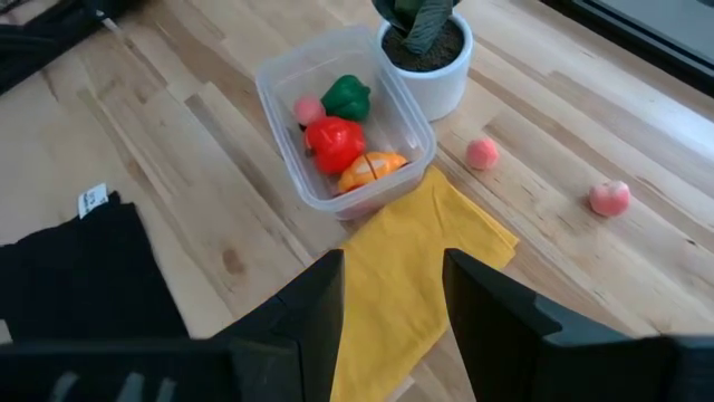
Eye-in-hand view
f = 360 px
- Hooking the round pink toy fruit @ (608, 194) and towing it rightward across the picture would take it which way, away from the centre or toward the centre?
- away from the centre
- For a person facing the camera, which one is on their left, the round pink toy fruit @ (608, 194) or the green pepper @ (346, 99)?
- the round pink toy fruit
